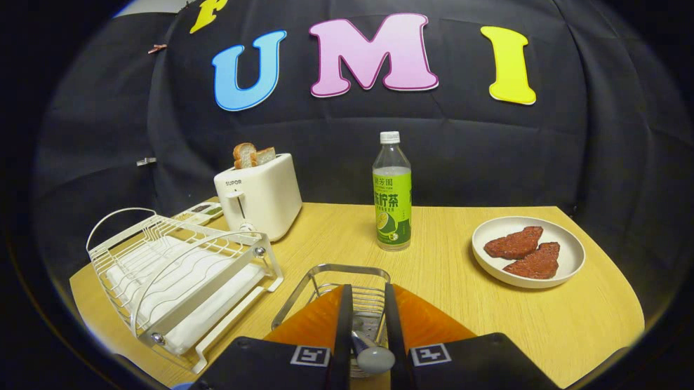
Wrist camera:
### Express, in the camera's frame, the shift needed to bring the toaster at (259, 198) to the location of the bottle at (391, 191): left/right, up/down, forward/back.
A: 223 mm to the left / 13 mm up / 37 mm back
B: 223 mm to the right / 13 mm up / 37 mm back
B

### Is a finger opening of 24 mm too small for the bottle at (391, 191)?
A: Yes
B: No
A

